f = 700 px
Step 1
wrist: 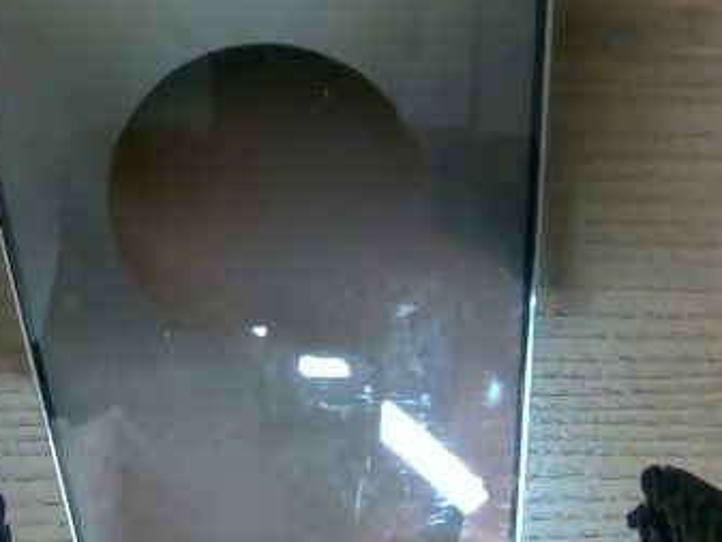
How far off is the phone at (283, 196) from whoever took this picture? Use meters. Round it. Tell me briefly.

It's 0.11 m away.

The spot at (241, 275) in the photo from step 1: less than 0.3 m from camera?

yes

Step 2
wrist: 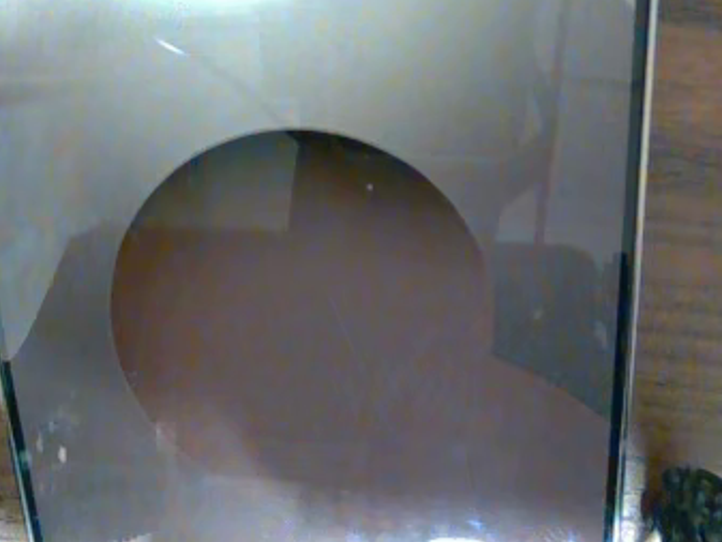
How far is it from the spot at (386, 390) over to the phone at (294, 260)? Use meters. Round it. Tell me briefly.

I get 0.02 m.

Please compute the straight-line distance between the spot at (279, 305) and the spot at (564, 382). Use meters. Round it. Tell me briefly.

~0.04 m

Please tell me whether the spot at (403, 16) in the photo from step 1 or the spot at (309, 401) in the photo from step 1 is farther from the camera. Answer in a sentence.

The spot at (309, 401) in the photo from step 1 is the more distant one.

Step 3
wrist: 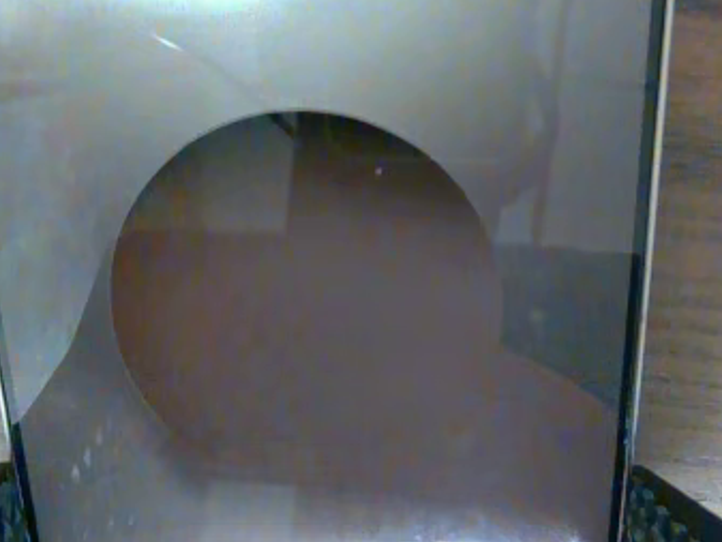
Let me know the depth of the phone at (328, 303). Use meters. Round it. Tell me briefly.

Around 0.09 m.

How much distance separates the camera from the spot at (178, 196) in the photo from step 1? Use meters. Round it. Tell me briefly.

Its depth is about 0.10 m.

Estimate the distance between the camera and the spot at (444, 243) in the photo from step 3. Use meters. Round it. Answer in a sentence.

The spot at (444, 243) in the photo from step 3 sits about 0.08 m away.

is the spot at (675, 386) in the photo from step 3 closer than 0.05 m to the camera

no

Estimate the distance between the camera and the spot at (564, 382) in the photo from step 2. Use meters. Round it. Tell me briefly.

The depth is 0.09 m.

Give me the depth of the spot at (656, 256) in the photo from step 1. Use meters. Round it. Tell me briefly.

The depth is 0.12 m.

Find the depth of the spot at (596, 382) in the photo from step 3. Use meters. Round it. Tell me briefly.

Maybe 0.09 m.

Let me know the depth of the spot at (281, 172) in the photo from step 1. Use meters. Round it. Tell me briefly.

Its depth is about 0.11 m.

